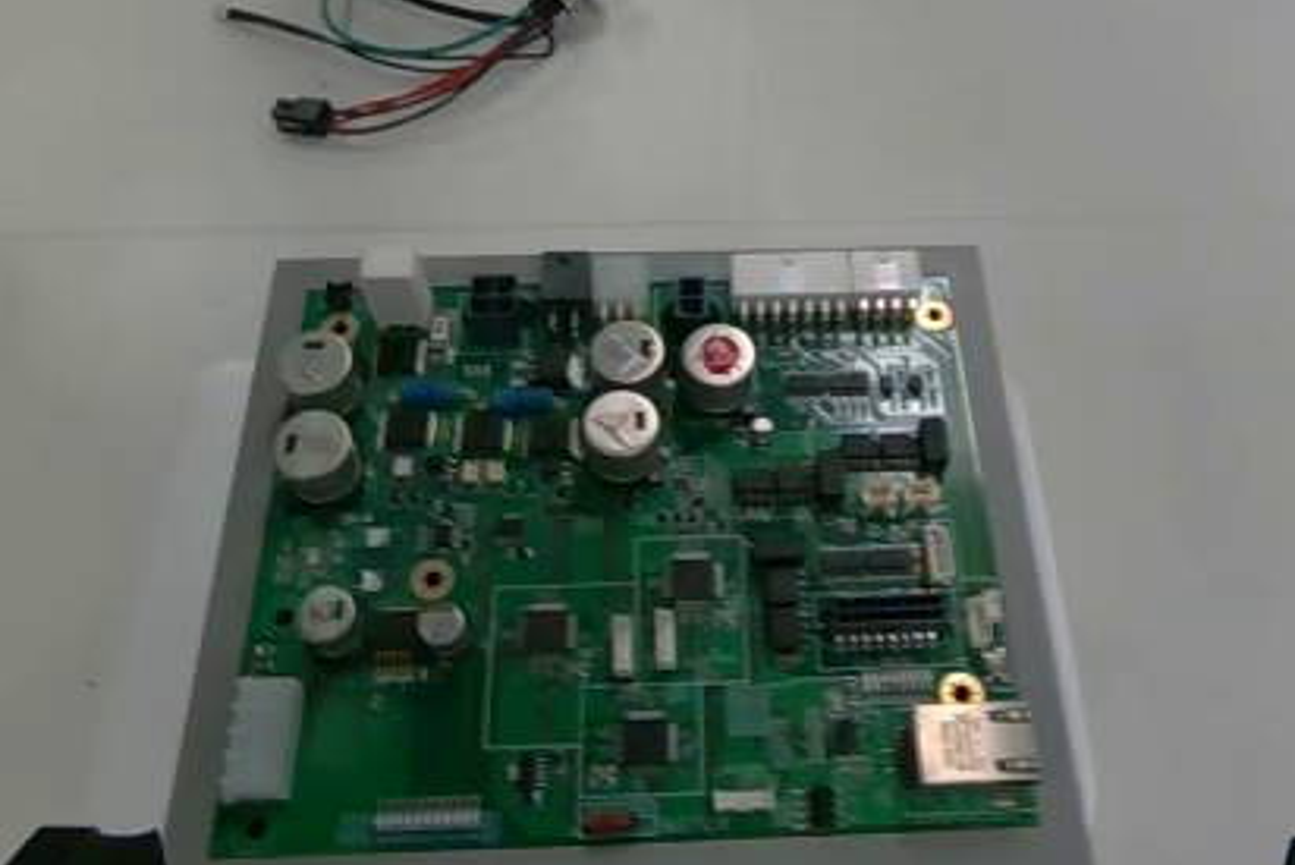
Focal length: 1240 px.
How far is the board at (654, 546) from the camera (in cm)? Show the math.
Real size ≈ 16.9 cm
Edge pixels: (259, 563), (988, 532)
Apparent size = √((988 − 259)² + (563 − 532)²) = 730 px
Depth = focal length × real size ÷ apparent size = 1240 × 16.9 ÷ 730 = 28.7 cm
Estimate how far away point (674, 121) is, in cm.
55.5
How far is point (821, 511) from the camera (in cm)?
29.2
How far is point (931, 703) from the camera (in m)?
0.27
